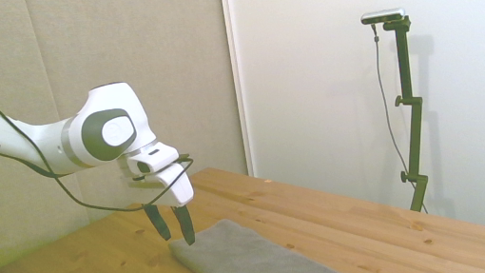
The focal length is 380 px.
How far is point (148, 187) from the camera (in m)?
0.743
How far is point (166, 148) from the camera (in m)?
0.720
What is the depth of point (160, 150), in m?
0.714
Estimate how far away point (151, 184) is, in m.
0.734
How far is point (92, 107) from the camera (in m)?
0.641
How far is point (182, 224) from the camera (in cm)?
73.6
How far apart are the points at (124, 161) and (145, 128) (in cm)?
7.1
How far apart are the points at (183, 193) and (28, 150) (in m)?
0.265
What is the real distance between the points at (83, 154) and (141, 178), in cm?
14.2
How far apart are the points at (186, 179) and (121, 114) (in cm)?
16.6
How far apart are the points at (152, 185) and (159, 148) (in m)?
0.076
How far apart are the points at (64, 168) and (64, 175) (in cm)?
3.9
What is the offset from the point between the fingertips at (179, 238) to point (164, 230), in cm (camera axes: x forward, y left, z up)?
2.0, 3.8, 1.0
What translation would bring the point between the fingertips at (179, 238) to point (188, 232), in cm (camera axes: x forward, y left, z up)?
-4.1, -2.8, 2.4
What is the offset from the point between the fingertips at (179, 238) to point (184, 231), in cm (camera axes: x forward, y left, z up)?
-4.9, -2.2, 2.8
